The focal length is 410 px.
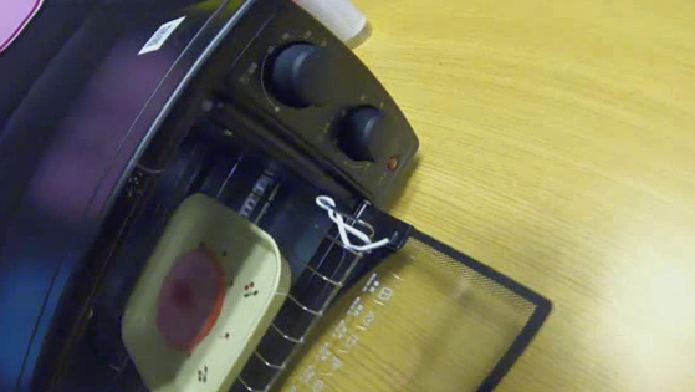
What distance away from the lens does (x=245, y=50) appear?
16.7 cm

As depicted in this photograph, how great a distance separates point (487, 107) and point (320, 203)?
17.8 centimetres

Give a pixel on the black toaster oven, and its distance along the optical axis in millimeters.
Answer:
(156, 143), 150 millimeters

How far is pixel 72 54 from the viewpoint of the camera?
0.524 m

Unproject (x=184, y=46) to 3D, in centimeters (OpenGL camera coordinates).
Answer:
(-7.1, 8.6, -17.2)

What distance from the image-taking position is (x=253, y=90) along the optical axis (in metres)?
0.175

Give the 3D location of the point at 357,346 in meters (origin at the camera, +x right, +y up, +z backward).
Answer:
(0.010, -0.121, -0.271)

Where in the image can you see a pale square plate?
(255, 268)

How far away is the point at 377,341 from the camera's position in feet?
0.873

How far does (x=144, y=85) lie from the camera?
18.0 centimetres

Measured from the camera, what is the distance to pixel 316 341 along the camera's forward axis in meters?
0.290

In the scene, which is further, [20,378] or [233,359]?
[233,359]

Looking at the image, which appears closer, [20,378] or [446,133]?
[20,378]

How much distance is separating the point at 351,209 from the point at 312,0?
26.4 cm

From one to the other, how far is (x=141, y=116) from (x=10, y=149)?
53.9 centimetres

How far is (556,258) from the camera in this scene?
23.6 centimetres

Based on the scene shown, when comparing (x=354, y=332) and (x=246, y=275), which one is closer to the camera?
(x=246, y=275)

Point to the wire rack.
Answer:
[286,316]

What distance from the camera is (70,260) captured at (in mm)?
144

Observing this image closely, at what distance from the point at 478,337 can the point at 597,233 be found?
0.367 feet
